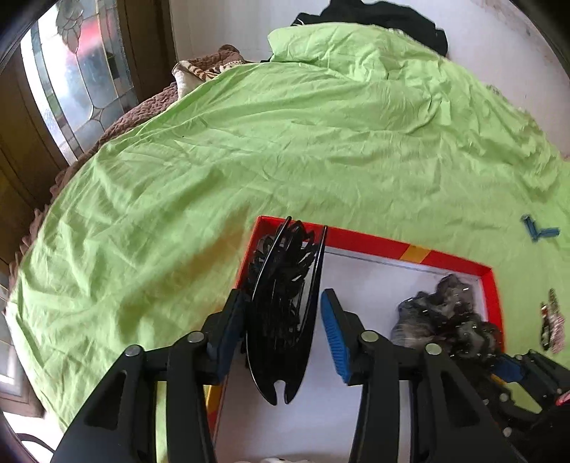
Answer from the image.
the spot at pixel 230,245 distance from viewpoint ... 169 mm.
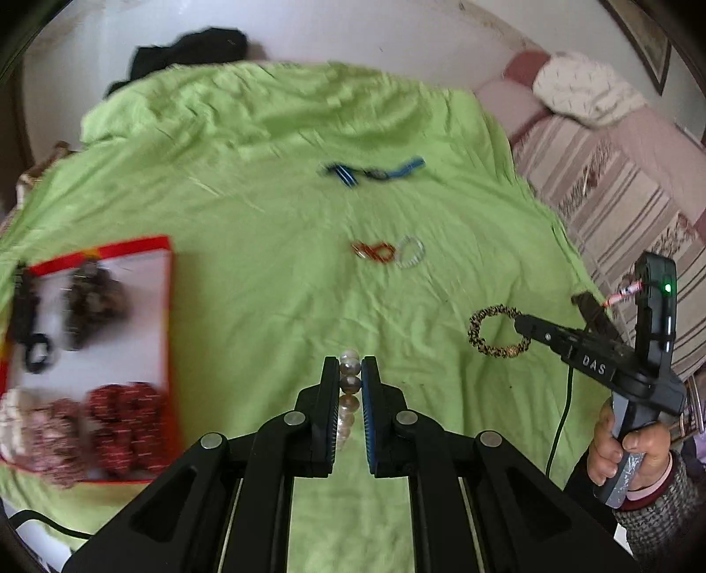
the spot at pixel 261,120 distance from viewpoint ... 452 mm.
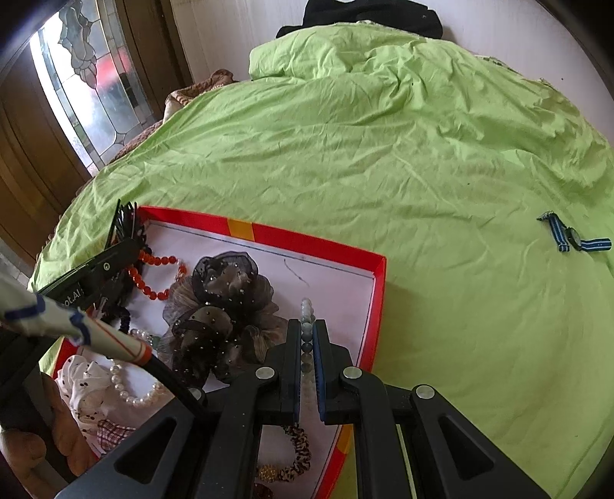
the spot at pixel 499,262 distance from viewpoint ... 180 mm.
